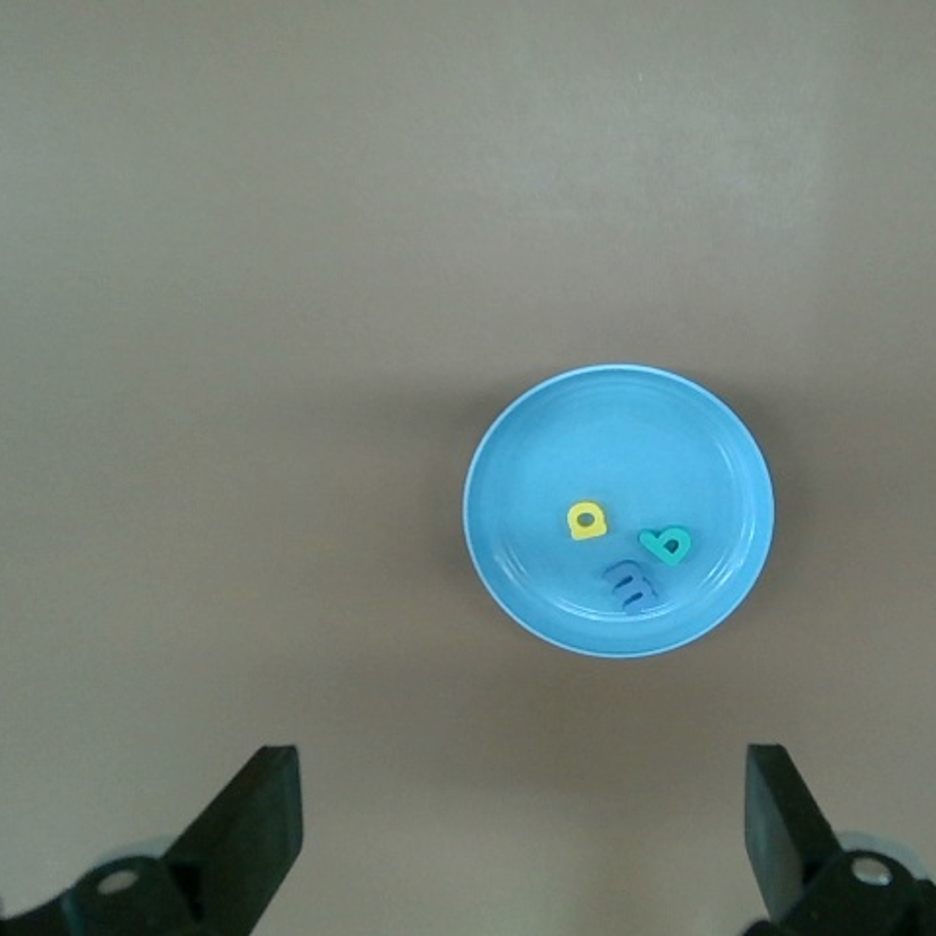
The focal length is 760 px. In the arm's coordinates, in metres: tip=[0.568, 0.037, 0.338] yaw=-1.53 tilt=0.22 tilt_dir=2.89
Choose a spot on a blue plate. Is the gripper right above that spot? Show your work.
Blue plate: at (607, 420)
Where the gripper would land: (590, 419)
Error right in the image ≈ 0.011 m
Error up in the image ≈ 0.000 m
Image right, in the arm's axes = (cos(yaw), sin(yaw)) = (cos(-1.53), sin(-1.53)) = (0.041, -0.999)
Image up, in the arm's axes = (-sin(yaw), cos(yaw)) = (0.999, 0.041)
Move = error right × image right + error up × image up = 0.011 × (0.041, -0.999) + 0.000 × (0.999, 0.041) = (0.000, -0.011) m
Goal = tip + move = (0.568, 0.037) + (0.000, -0.011) = (0.568, 0.026) m
Distance to move = √(0.000² + (-0.011)²) = 0.011 m
Lined up (within 0.02 m)? 0.011 < 0.02, so yes
